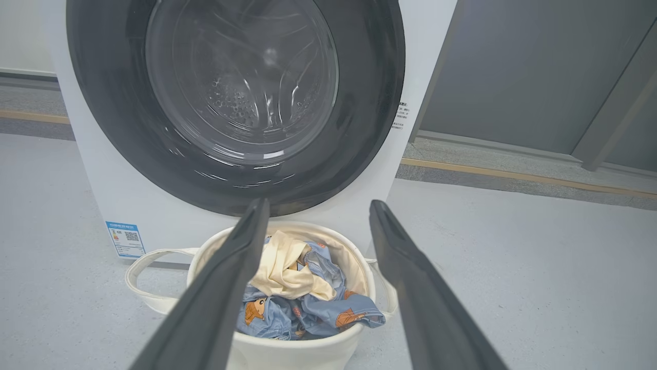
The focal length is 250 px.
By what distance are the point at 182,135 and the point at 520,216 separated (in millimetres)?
1363

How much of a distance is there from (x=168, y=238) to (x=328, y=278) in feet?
1.238

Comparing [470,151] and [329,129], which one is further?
[470,151]

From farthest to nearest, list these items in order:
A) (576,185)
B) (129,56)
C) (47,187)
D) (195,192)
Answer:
(576,185)
(47,187)
(195,192)
(129,56)

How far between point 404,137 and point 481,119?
1261mm

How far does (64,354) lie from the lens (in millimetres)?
425

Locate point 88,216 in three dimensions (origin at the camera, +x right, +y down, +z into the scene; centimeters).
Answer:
(-71.9, 11.2, 72.6)

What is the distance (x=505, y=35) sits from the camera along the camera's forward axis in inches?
47.43

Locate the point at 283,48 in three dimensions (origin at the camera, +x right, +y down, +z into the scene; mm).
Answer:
(-68, -202, 384)

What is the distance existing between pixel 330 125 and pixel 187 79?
0.838 ft

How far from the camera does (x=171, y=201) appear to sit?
50.6 centimetres

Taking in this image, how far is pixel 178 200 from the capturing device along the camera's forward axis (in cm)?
50.4

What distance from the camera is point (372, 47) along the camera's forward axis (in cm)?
35.5

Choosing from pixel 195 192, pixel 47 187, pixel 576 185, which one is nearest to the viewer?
pixel 195 192

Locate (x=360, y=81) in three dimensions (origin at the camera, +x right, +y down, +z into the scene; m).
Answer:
(0.050, -0.149, 0.384)

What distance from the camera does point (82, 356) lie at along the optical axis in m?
0.430

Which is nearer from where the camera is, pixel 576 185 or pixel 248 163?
pixel 248 163

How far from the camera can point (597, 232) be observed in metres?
1.120

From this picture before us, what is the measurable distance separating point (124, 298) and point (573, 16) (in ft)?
6.757

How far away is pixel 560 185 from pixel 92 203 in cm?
207.1

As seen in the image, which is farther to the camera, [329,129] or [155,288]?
[155,288]

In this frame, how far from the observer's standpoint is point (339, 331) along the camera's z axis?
37.5cm

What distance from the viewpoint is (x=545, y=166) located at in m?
1.397
